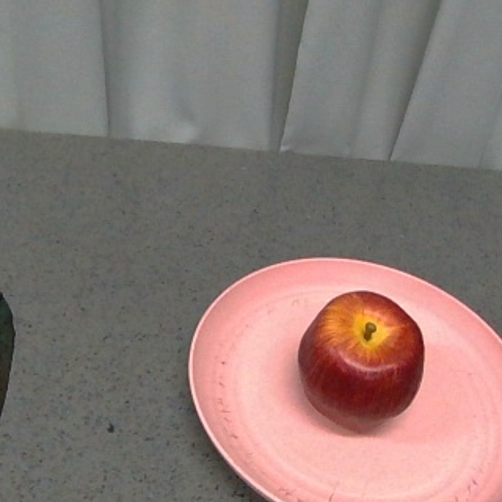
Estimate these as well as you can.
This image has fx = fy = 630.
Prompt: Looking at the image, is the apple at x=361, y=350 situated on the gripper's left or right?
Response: Right, judging by the image.

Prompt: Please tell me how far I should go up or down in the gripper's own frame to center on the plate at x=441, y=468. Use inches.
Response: You'd move 10.8 in down.

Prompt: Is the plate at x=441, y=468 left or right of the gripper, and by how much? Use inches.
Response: I'd say 5.3 in to the right.

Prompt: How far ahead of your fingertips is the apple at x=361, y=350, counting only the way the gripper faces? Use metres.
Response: Close to 0.202 m.

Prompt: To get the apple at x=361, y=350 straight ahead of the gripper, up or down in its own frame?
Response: Move the gripper down.

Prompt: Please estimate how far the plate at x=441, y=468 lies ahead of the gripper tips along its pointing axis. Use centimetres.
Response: About 17.4 cm.

